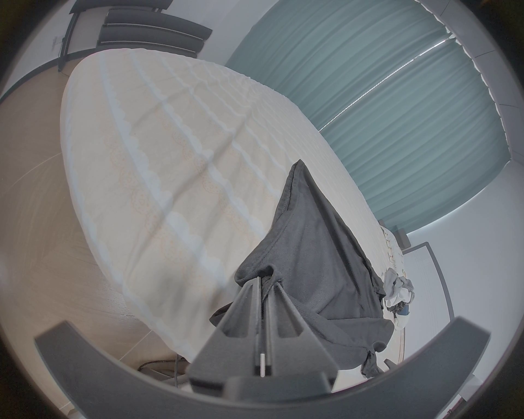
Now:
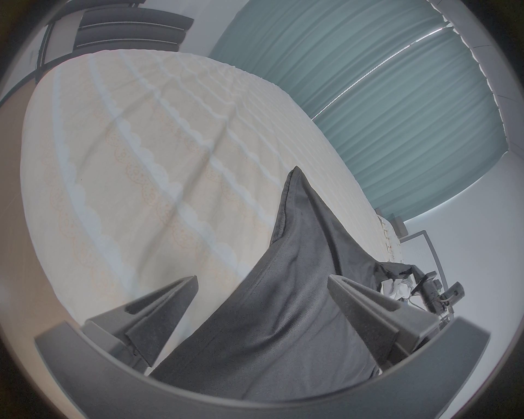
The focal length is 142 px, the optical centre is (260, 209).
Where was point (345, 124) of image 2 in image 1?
[350, 137]
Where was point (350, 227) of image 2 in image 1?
[349, 223]
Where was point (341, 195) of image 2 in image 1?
[342, 196]
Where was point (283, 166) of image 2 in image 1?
[289, 160]
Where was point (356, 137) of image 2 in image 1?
[361, 149]
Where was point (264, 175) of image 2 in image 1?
[273, 162]
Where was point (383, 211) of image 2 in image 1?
[386, 223]
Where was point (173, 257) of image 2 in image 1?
[201, 196]
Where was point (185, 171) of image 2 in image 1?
[214, 145]
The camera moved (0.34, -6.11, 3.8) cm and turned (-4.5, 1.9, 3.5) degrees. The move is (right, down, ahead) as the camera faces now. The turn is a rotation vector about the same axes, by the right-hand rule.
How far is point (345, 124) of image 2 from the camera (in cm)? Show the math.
Same point in image 1: (350, 137)
Lens distortion: too large to triangulate
Estimated depth ≈ 117.9 cm
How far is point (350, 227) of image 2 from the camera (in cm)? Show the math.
Same point in image 1: (349, 223)
Lens distortion: too large to triangulate
Estimated depth ≈ 40.8 cm
